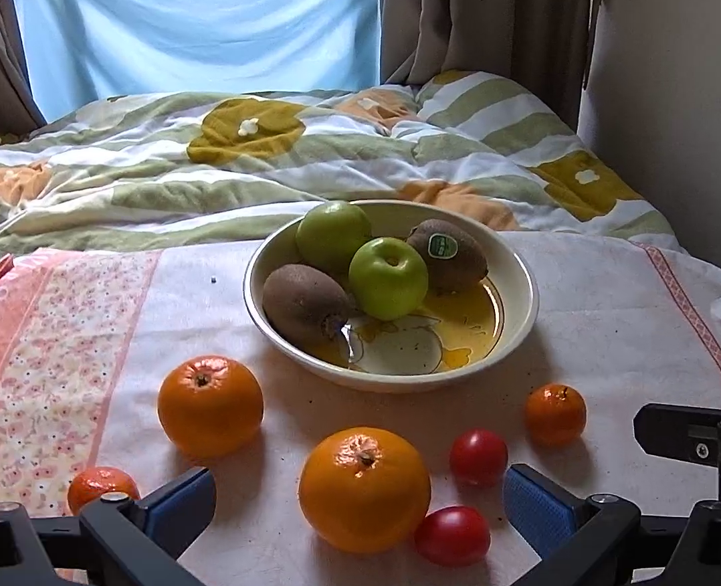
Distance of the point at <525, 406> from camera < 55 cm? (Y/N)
Y.
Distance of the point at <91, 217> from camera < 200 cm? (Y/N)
Y.
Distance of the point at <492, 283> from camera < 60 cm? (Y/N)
Y.
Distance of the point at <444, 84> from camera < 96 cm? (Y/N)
N.
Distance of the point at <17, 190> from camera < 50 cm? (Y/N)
N.
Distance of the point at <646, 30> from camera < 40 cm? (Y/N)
N.
